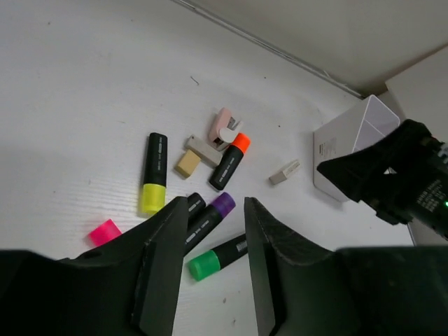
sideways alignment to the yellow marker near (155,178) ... 76 mm to the left
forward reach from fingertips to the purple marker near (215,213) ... 98 mm
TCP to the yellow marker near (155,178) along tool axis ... 113 mm
